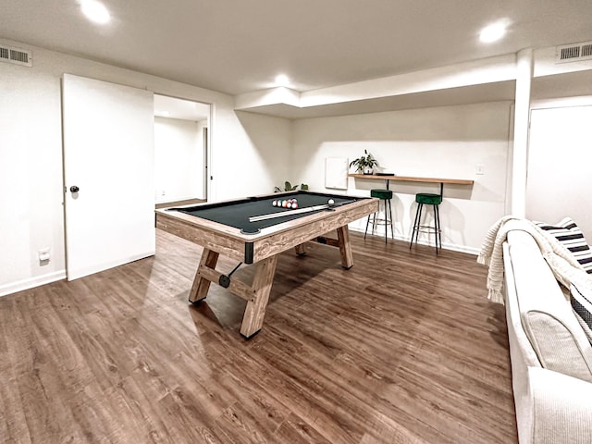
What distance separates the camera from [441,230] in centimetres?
463

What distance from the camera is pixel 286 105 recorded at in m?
4.71

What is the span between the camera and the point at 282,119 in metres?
6.16

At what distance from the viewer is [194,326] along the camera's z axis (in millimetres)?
2340

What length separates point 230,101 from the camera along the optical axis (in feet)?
16.6

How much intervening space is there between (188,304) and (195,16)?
7.77 feet

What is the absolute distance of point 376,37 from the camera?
8.78 feet

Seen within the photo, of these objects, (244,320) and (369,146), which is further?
(369,146)

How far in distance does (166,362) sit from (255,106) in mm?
3987

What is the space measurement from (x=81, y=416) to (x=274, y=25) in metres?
2.92

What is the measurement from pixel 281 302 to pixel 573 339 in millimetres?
2081

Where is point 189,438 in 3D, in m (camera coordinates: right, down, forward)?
(-0.50, 1.01, 1.41)

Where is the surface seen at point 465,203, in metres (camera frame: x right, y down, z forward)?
(2.48, -0.28, 4.41)

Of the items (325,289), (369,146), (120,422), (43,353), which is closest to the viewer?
(120,422)

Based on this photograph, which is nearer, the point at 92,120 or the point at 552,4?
the point at 552,4

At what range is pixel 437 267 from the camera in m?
3.74

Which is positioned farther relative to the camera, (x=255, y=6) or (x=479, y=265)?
(x=479, y=265)

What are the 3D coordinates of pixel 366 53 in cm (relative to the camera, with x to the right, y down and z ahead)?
(72, -171, 306)

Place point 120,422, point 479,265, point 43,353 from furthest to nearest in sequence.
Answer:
point 479,265 > point 43,353 > point 120,422

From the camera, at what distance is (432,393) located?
5.62 feet

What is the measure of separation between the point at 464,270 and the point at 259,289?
2708mm

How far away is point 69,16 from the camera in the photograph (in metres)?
2.33

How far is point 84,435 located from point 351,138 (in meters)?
5.19
